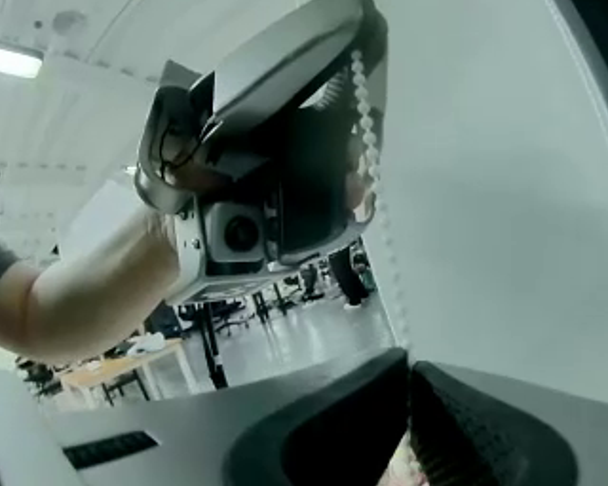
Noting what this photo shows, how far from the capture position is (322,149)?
133mm

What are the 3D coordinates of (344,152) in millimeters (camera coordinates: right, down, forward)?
(17, -42, 129)

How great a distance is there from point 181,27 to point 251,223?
2.313m

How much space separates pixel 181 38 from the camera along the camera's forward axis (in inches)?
72.77

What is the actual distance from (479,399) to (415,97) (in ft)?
0.780

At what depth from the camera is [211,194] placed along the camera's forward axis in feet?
0.512

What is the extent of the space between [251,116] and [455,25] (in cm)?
21.0

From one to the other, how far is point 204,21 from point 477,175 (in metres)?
2.286

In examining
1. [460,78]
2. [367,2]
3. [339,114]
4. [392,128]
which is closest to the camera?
[367,2]

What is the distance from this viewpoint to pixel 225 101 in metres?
0.118

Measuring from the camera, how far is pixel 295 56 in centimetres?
9.8

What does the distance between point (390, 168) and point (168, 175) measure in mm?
175

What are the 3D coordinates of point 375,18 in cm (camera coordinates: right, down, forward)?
(2.0, -8.4, 8.6)

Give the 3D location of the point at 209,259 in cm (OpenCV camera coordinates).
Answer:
(-4.7, 0.8, 15.1)

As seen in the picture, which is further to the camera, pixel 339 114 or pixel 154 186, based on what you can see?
pixel 154 186

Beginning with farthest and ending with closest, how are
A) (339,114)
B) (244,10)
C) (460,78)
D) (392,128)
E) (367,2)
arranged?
(244,10)
(392,128)
(460,78)
(339,114)
(367,2)

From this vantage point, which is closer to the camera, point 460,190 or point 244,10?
point 460,190

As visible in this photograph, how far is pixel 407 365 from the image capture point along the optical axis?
0.096 metres

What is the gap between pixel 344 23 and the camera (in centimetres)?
8.8

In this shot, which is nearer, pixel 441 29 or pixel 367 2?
pixel 367 2

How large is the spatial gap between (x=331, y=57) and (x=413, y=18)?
198 mm

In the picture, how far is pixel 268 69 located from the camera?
0.339 feet

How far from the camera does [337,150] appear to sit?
0.428 ft
